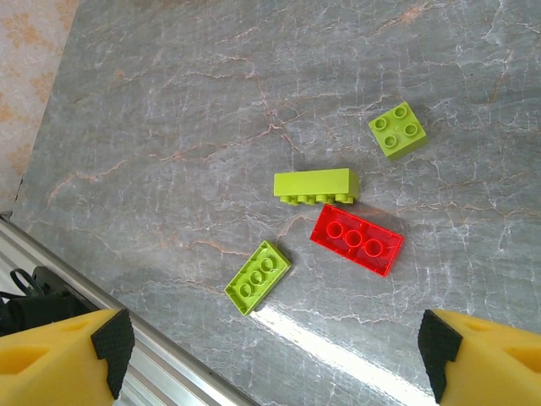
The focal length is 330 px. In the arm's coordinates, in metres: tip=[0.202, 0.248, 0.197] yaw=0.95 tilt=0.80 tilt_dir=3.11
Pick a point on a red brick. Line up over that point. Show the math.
Red brick: at (355, 239)
Spot straight below the gripper: (396, 285)
Offset right in the picture ≈ -0.024 m
Offset up in the picture ≈ 0.034 m
Picture right, in the arm's axes = (cos(yaw), sin(yaw)) = (cos(0.95), sin(0.95)) = (0.582, 0.813)
Picture up, in the arm's axes = (-sin(yaw), cos(yaw)) = (-0.813, 0.582)
Move = offset right × picture right + offset up × picture up = -0.024 × (0.582, 0.813) + 0.034 × (-0.813, 0.582) = (-0.042, 0.000) m
Target = tip + move = (0.202, 0.248) + (-0.042, 0.000) = (0.160, 0.248) m
Distance to move = √((-0.042)² + 0.000²) = 0.042 m
Lined up before moving (within 0.02 m)? 0.042 ≥ 0.02, so no
